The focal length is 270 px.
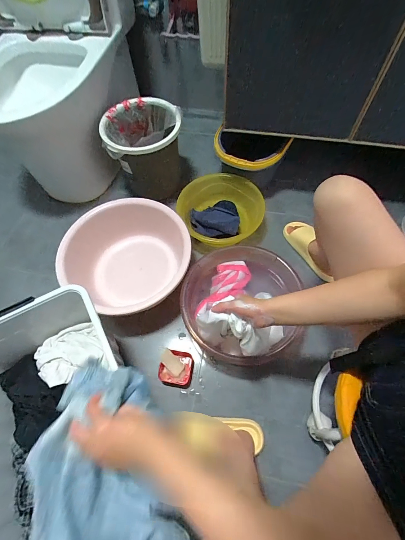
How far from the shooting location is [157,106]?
3.014ft

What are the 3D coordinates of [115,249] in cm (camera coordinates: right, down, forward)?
(-28.6, -6.6, 88.5)

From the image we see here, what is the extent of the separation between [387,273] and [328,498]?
0.34 m

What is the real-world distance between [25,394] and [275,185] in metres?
1.04

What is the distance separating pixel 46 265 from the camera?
979mm

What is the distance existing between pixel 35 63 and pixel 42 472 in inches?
47.77

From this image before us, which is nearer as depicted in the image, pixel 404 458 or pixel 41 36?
pixel 404 458

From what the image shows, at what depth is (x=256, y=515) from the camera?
284 mm

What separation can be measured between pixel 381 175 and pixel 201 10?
76.6cm

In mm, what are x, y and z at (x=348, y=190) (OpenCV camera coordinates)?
(263, -143, 486)

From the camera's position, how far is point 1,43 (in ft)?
2.94

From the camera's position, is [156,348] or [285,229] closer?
[156,348]

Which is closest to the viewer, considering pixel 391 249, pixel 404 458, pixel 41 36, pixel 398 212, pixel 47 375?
pixel 404 458

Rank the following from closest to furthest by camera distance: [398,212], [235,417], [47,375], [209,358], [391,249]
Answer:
[391,249]
[47,375]
[235,417]
[209,358]
[398,212]

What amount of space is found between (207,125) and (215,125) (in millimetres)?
39

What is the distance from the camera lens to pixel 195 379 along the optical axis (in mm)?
760

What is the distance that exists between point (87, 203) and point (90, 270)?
1.342 ft

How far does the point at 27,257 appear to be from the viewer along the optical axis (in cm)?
96.6

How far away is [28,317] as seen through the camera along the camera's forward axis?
0.59 m

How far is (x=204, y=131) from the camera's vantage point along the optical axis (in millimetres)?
1332

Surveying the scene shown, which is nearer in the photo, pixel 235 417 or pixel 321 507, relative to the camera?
pixel 321 507

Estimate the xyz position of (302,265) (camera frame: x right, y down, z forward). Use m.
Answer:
(0.362, -0.018, 0.973)

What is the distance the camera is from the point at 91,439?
0.33 meters
